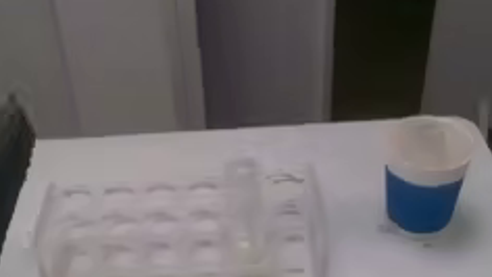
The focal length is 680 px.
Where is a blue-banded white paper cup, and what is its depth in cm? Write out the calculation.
Pixel: (434, 142)
Edges: (427, 233), (436, 117)
Size in pixels = √((436 − 427)² + (233 − 117)²) = 116 px
True size ≈ 10.4 cm
Distance = focal length × true size / size in pixels = 680 × 10.4 / 116 = 61.0 cm
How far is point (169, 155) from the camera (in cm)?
73.3
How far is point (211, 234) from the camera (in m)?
0.575
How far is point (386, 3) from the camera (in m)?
2.514
